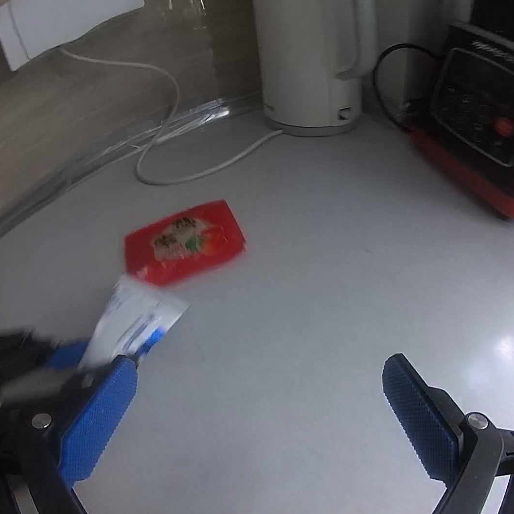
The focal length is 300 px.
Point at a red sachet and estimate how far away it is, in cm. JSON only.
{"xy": [196, 239], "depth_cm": 26.5}
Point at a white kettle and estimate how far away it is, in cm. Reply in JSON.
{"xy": [309, 33], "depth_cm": 25.4}
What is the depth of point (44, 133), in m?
0.32
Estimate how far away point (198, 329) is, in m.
0.22
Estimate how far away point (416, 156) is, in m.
0.32
